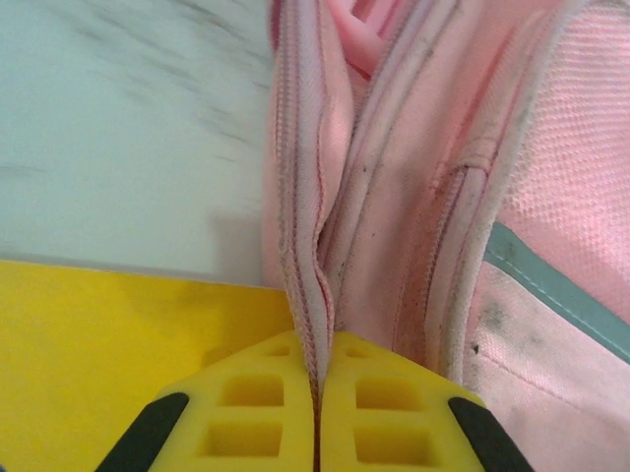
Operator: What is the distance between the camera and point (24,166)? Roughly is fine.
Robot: 9 centimeters
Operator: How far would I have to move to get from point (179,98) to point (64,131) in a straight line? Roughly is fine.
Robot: 3 centimeters
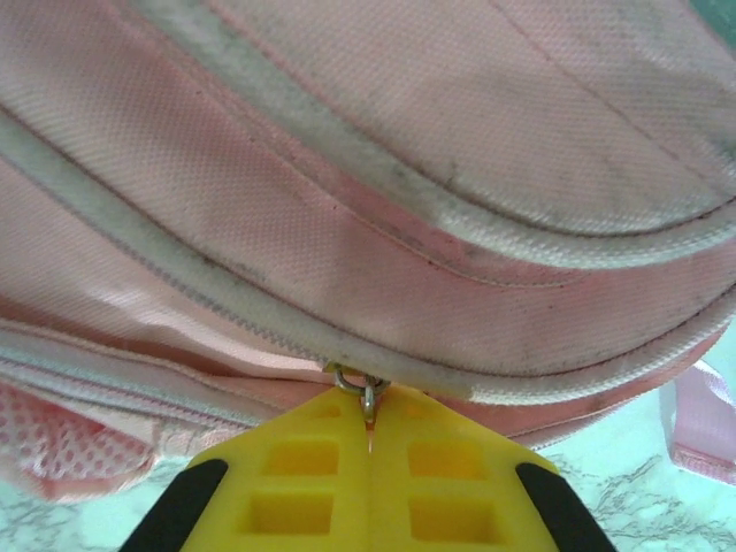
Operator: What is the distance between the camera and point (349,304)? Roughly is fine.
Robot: 9 centimeters
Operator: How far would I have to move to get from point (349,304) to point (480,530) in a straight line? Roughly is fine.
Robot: 5 centimeters
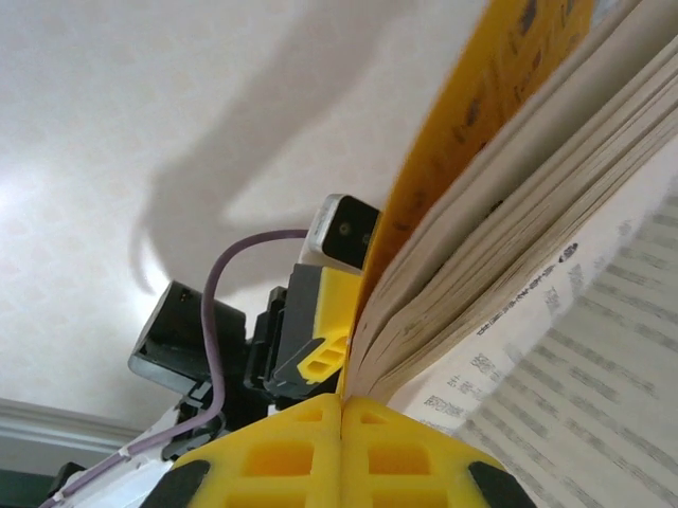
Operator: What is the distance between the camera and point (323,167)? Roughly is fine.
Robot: 62 centimeters
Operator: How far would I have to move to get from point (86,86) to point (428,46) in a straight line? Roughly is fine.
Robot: 45 centimeters
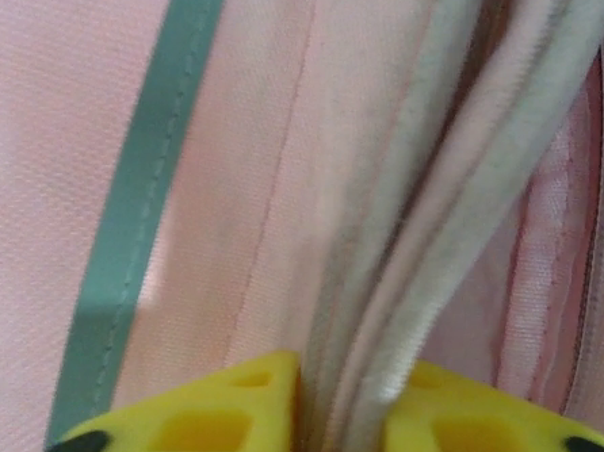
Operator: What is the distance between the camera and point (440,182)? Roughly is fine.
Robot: 7 centimeters
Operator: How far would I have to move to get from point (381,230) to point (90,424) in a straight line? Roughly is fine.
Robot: 5 centimeters
